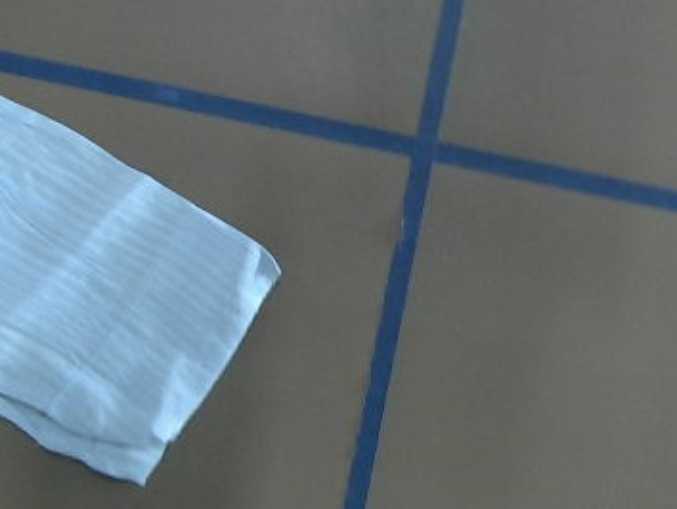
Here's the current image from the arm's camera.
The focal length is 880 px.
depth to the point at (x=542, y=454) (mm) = 400
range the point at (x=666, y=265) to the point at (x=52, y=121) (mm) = 299
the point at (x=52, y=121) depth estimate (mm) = 424
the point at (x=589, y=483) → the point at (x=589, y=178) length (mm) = 144
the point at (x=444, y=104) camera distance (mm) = 428
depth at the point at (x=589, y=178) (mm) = 424
